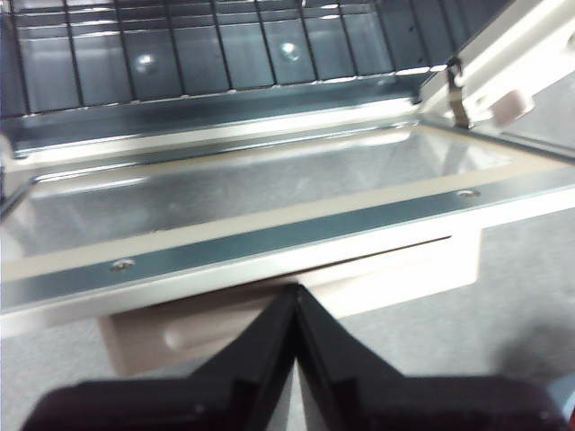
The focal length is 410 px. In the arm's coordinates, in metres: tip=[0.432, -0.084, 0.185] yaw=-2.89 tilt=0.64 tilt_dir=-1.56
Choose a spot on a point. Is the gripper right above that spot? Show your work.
Point: pixel (295, 290)
Going straight down, the gripper lands at: (259, 319)
Gap right in the image ≈ 0.000 m
Gap up in the image ≈ 0.006 m
Image right, in the arm's axes = (cos(yaw), sin(yaw)) = (cos(-2.89), sin(-2.89)) = (-0.969, -0.249)
Image up, in the arm's axes = (-sin(yaw), cos(yaw)) = (0.249, -0.969)
Move = gap right × image right + gap up × image up = 0.000 × (-0.969, -0.249) + 0.006 × (0.249, -0.969) = (0.001, -0.006) m
Target = tip + move = (0.432, -0.084) + (0.001, -0.006) = (0.433, -0.090) m
Distance to move = √(0.001² + (-0.006)²) = 0.006 m
Lined up (within 0.02 m)? 0.006 < 0.02, so yes
